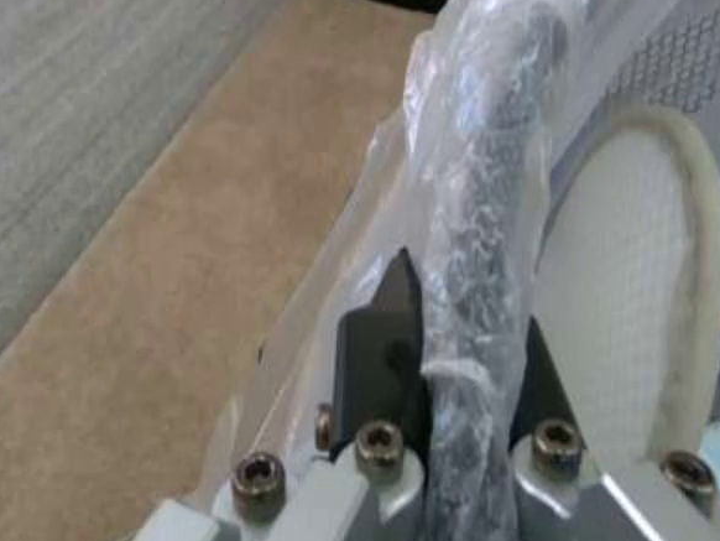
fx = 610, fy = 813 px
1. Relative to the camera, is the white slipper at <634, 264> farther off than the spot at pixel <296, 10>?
No
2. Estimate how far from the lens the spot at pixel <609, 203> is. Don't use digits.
Sixteen centimetres
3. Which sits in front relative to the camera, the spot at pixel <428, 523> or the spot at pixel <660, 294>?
The spot at pixel <428, 523>
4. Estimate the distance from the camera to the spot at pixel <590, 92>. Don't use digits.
Fourteen centimetres
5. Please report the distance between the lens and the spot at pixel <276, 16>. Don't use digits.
One hundred eleven centimetres
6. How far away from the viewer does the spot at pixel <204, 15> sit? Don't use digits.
One hundred nine centimetres
